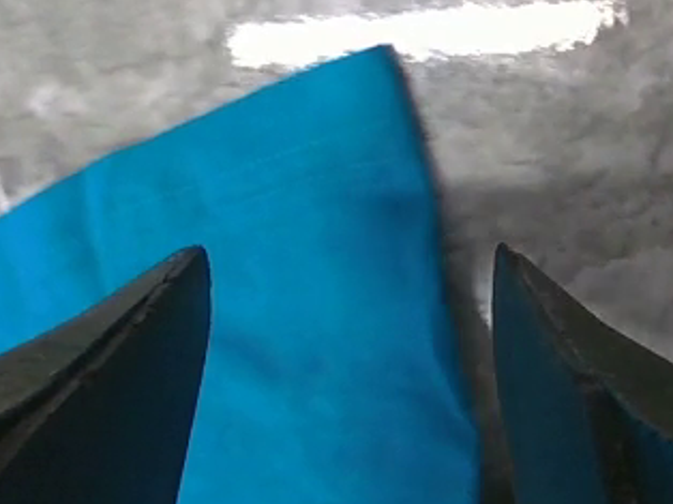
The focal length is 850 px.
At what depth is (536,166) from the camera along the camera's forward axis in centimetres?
14.9

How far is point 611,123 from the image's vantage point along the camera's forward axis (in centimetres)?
14.0

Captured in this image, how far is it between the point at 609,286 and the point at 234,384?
0.087m

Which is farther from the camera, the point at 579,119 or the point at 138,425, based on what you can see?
the point at 579,119

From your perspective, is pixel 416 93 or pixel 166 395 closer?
pixel 166 395

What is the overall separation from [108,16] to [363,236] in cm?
7.9

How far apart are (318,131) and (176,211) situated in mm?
42

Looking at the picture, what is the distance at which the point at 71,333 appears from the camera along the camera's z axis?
0.106m

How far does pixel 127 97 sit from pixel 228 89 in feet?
0.095

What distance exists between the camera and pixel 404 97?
15.8 cm

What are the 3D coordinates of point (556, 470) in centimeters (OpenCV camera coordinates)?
(2.4, 2.4, 9.4)

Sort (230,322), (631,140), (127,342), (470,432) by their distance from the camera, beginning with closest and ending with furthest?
(127,342), (631,140), (470,432), (230,322)

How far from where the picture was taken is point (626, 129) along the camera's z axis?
0.139 meters

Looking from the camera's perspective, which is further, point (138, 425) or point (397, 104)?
point (397, 104)

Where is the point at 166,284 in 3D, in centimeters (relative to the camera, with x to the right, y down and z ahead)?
(-2.5, 0.4, 12.6)

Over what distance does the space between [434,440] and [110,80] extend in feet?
0.351

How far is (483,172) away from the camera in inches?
6.07

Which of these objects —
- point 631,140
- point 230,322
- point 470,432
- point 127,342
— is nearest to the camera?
point 127,342

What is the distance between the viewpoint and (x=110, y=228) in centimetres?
20.1

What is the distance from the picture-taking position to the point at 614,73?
0.450 feet

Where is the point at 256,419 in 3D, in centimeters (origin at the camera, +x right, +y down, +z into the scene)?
(-1.7, 3.6, 19.1)

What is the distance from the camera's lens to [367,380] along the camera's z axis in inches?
6.84

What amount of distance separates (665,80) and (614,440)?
0.265 feet
